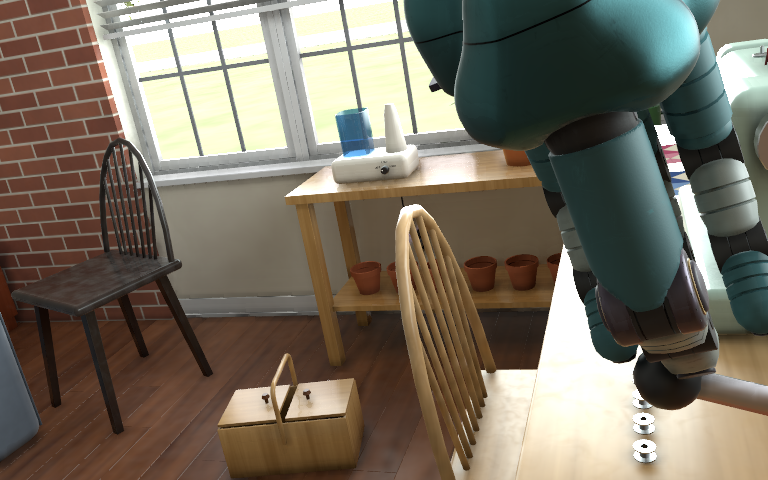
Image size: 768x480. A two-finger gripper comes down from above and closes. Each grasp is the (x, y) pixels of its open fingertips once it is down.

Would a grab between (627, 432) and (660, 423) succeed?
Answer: Yes

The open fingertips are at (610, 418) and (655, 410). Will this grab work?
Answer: No

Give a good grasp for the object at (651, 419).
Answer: [[621, 426], [665, 427]]

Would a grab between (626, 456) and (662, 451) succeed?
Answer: Yes

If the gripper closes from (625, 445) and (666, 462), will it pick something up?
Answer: Yes

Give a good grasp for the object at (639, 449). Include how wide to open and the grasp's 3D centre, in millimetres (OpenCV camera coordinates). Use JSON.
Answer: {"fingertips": [[621, 453], [668, 455]], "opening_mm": 42, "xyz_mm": [249, 204, 695]}

